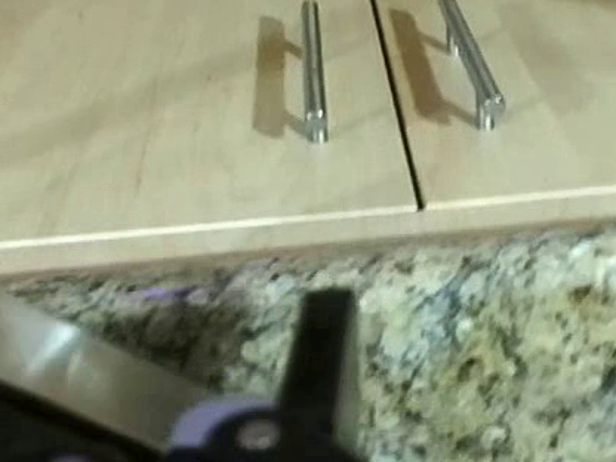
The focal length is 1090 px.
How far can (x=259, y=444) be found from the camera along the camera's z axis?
0.115m

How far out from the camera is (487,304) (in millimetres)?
394

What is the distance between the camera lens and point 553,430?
0.421m

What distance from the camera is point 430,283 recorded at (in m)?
0.391

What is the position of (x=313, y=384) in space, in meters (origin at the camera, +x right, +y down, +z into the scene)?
(0.001, 0.018, 0.130)

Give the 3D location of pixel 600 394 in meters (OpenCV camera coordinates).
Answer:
(0.115, 0.064, 0.415)

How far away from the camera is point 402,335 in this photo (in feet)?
1.306

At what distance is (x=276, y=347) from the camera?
398 mm

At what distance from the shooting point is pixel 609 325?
0.399 meters

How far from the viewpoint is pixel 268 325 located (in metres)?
0.395

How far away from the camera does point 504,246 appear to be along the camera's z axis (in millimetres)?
399

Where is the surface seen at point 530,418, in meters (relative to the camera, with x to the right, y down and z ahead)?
(0.087, 0.073, 0.418)
